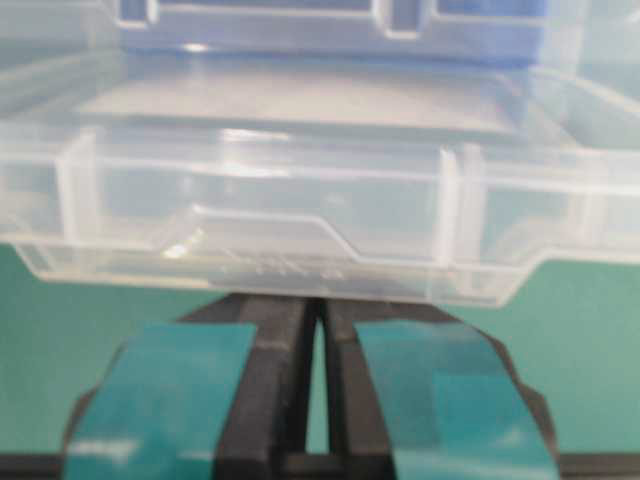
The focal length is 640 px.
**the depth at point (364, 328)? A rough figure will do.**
9 centimeters

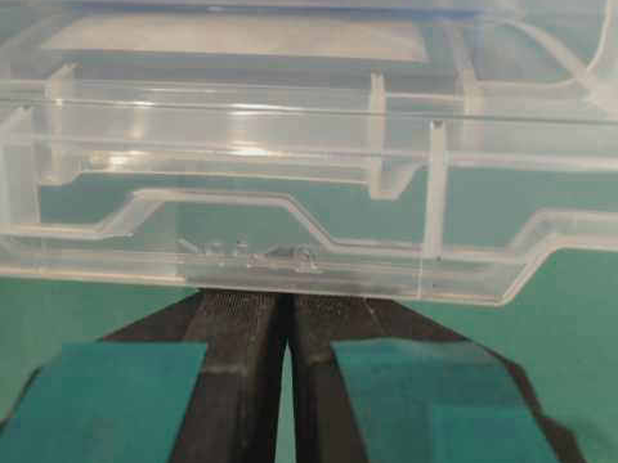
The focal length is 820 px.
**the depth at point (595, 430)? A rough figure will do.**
39 centimeters

